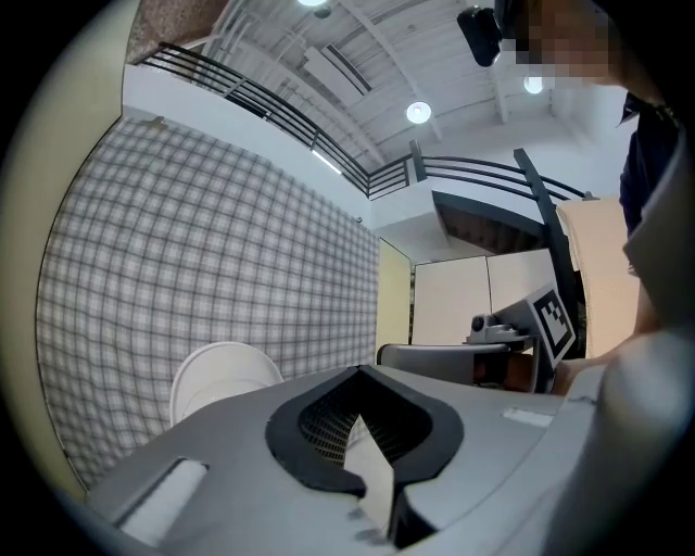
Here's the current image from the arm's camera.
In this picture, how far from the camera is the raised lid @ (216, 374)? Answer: ~31 cm.
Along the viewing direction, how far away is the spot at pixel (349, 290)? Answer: ~104 cm.
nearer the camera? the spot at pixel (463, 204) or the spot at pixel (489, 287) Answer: The spot at pixel (489, 287).
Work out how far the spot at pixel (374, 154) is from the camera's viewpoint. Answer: ~334 cm.
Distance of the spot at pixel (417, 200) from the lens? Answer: ~215 cm.
